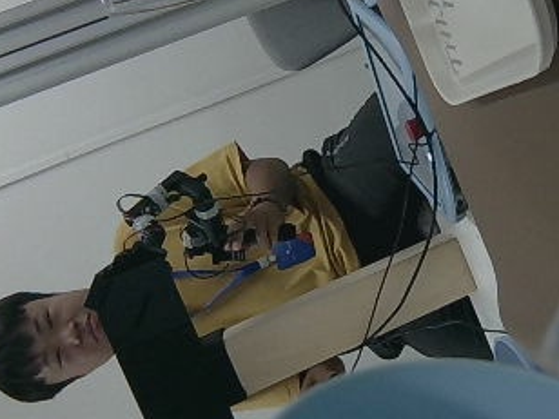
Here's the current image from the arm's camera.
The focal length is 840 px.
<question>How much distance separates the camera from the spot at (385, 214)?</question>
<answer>roughly 161.5 centimeters</answer>
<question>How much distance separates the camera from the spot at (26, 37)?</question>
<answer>roughly 66.2 centimeters</answer>
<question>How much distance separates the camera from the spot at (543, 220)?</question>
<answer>roughly 52.5 centimeters</answer>
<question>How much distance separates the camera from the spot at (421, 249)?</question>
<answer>roughly 132.9 centimeters</answer>
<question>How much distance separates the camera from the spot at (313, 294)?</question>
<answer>roughly 133.8 centimeters</answer>
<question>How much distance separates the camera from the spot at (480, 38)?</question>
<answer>roughly 49.5 centimeters</answer>
